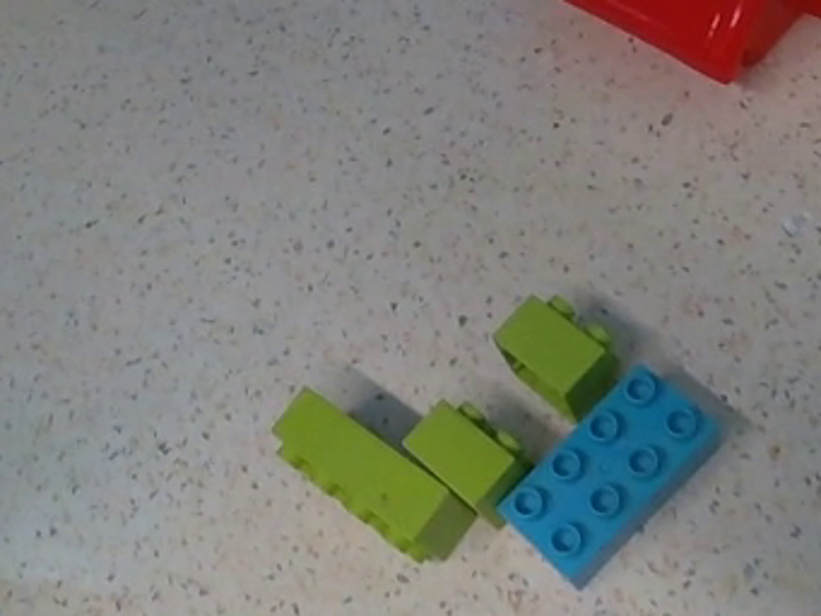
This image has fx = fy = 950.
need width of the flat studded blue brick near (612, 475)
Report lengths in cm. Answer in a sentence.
The real width of the flat studded blue brick near (612, 475) is roughly 3.3 cm.
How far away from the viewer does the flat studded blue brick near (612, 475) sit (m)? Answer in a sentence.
Seen from the camera, the flat studded blue brick near (612, 475) lies at a depth of 0.279 m.
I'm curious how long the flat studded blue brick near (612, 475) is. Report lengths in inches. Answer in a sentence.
The overall length of the flat studded blue brick near (612, 475) works out to 2.5 in.
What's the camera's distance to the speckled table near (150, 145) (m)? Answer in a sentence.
The distance from the camera to the speckled table near (150, 145) is 0.420 m.
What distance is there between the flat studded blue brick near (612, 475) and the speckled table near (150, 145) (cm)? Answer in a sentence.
The vector from the flat studded blue brick near (612, 475) to the speckled table near (150, 145) has a length of 26.4 cm.
